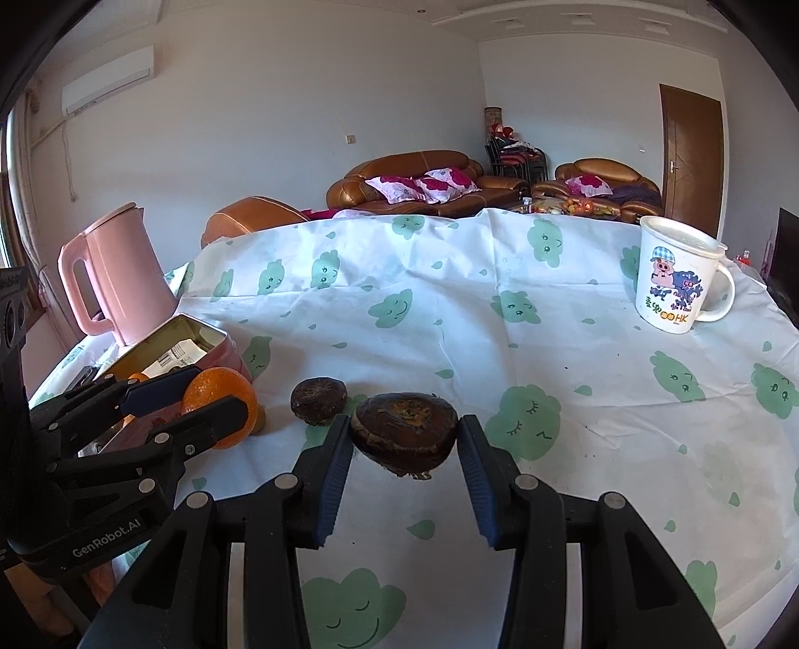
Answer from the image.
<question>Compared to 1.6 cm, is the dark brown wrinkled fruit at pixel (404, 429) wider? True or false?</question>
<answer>true</answer>
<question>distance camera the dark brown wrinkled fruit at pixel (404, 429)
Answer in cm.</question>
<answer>10.6</answer>
